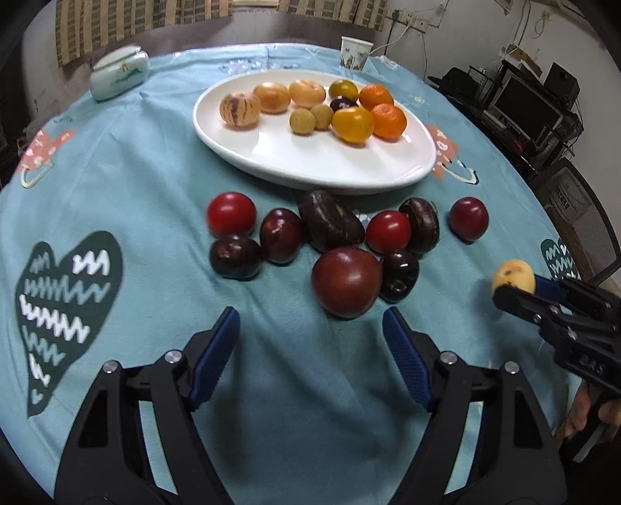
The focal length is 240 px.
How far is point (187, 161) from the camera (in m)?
0.184
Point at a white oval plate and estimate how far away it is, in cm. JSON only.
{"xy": [311, 163], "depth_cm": 19.9}
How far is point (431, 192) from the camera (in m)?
0.220
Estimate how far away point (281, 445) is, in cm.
8.9
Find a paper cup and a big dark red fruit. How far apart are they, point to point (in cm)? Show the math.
Paper cup: pixel (355, 53), depth ≈ 37.9 cm
Big dark red fruit: pixel (346, 282), depth ≈ 11.2 cm
Offset across the image ≈ 43.8 cm
Depth offset = 37.9 - 11.2 = 26.7 cm
Distance = √(offset across the image² + depth offset²) = √(43.8² + 26.7²) = 51.3 cm
